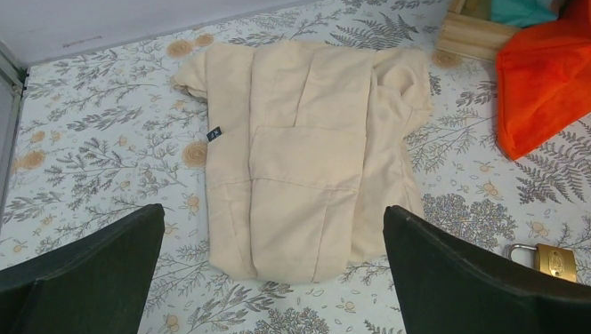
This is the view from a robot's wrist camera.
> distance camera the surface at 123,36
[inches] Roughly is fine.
24 inches.
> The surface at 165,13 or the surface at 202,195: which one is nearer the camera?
The surface at 202,195.
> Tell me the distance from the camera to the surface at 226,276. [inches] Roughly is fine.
15 inches.
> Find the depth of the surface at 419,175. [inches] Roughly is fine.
17 inches.
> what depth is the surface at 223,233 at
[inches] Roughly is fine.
15 inches.
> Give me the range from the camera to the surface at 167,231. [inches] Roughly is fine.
17 inches.
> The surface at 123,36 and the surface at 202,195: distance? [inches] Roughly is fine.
13 inches.
